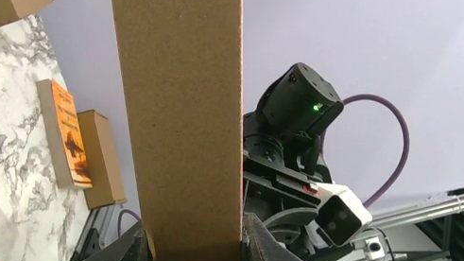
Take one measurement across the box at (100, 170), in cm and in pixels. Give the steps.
Physical size ≈ 17.9 cm
Edge pixels: (88, 110), (107, 204)
Size in the image = √((107 - 88)² + (204 - 110)²) = 96 px
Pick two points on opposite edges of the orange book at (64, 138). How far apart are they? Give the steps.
Physical size ≈ 17.5 cm
Edge pixels: (51, 80), (75, 186)
Size in the image = √((75 - 51)² + (186 - 80)²) = 109 px
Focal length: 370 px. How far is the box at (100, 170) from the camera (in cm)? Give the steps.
Depth = focal length · physical size / size in the image = 370 · 17.9 / 96 = 69.0 cm
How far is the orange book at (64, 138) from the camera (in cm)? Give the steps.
Depth = focal length · physical size / size in the image = 370 · 17.5 / 109 = 59.4 cm
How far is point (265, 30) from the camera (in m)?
0.761
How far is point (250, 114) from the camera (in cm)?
43.4
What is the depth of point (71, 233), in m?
0.587
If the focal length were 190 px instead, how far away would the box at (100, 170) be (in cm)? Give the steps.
Depth = focal length · physical size / size in the image = 190 · 17.9 / 96 = 35.4 cm
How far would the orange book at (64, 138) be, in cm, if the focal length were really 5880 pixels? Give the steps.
Depth = focal length · physical size / size in the image = 5880 · 17.5 / 109 = 944.0 cm
